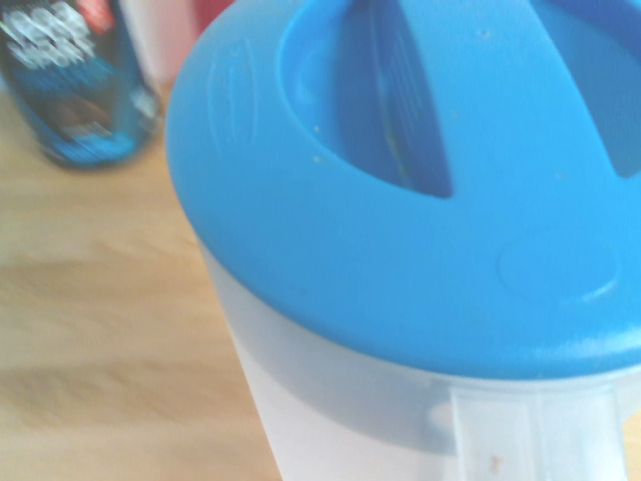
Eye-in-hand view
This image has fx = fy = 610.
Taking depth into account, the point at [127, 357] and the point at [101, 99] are 10 in apart.
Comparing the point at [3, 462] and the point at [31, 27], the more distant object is the point at [31, 27].
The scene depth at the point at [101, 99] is 22 in.
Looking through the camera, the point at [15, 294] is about 20 in away.
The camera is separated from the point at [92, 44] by 21 in.
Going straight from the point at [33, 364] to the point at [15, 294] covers 3 in.
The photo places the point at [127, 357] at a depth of 19 in.
